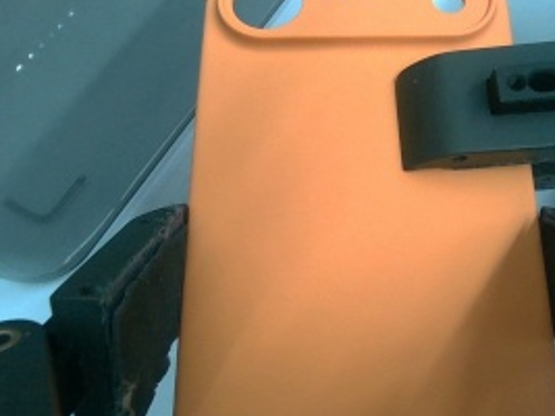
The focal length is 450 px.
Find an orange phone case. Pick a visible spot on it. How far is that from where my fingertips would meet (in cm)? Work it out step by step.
Where the fingertips would meet: at (360, 234), depth ~ 11.4 cm
Orange phone case: at (368, 344), depth ~ 8.2 cm
Ahead = object depth - fingertip depth = 8.2 - 11.4 = -3.2 cm
Right of the fingertips ~ -0.1 cm
Down from the fingertips ~ 1.8 cm
Distance = sqrt(ahead**2 + right**2 + down**2) = sqrt((-3.2)**2 + (-0.1)**2 + 1.8**2) = 3.7 cm
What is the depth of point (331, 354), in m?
0.08
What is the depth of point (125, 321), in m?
0.06
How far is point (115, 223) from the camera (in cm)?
16.2
